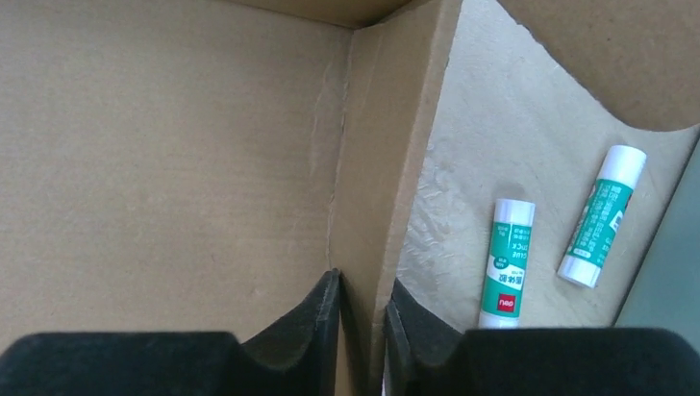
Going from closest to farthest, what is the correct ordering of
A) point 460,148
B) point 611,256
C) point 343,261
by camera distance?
point 343,261 < point 460,148 < point 611,256

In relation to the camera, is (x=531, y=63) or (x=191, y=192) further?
(x=531, y=63)

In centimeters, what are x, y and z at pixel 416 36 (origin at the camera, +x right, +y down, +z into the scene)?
(1.7, -4.2, 10.6)

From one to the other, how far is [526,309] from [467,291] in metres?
0.038

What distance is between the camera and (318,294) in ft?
0.380

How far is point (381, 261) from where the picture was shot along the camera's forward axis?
11.0cm

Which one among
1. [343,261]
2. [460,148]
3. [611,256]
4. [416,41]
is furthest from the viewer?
[611,256]

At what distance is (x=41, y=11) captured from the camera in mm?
161

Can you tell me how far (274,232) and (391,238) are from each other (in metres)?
0.090

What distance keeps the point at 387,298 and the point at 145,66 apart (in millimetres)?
134

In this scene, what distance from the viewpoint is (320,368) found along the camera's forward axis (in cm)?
8.7

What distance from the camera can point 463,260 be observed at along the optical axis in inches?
8.83

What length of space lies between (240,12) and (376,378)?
0.144 metres

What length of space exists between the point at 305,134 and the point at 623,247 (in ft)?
0.664

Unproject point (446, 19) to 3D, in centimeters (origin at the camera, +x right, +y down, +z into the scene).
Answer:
(2.2, -4.1, 9.5)

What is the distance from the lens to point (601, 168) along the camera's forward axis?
23.4cm

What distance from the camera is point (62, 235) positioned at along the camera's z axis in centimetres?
17.4

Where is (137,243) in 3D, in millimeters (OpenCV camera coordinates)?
(-90, 19, 179)

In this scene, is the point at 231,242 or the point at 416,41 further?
the point at 231,242

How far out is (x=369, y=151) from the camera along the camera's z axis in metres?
0.137

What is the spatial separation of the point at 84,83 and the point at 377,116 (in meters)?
0.120

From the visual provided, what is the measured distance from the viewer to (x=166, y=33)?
16.7 centimetres

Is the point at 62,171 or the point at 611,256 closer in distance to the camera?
the point at 62,171
